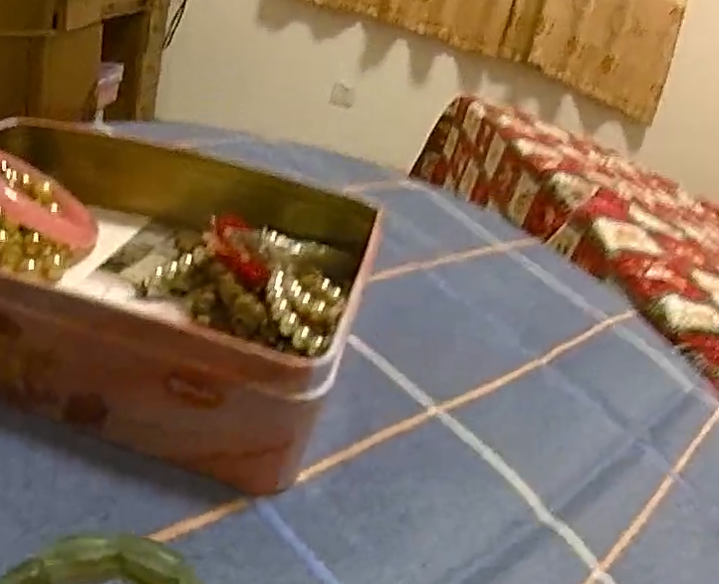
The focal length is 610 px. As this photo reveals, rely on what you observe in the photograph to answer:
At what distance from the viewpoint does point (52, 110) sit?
113.1 cm

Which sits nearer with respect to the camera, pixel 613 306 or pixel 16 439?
pixel 16 439

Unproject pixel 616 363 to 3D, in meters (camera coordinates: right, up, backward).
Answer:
(0.151, -0.032, -0.333)

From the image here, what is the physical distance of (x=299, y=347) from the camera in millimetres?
219

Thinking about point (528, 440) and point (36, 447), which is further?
point (528, 440)

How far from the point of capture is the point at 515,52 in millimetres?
2139

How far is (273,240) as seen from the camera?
9.82 inches

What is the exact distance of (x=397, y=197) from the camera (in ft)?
1.436

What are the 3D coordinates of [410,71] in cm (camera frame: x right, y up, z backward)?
(23.4, 85.6, -225.5)

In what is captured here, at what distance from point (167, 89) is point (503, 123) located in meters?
1.514

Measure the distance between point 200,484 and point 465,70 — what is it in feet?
7.664

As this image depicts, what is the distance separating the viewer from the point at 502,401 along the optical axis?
26.3 cm

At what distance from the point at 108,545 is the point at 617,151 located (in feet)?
8.780

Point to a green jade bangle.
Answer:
[55,576]

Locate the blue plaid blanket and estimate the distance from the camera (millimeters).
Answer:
(513, 558), 184 millimeters

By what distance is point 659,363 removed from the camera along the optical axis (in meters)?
0.349

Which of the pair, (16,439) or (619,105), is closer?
(16,439)

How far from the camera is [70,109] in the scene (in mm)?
1223

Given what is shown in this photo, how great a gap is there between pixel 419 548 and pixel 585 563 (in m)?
0.068

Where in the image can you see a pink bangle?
[32,193]

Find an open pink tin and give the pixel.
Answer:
[117, 388]
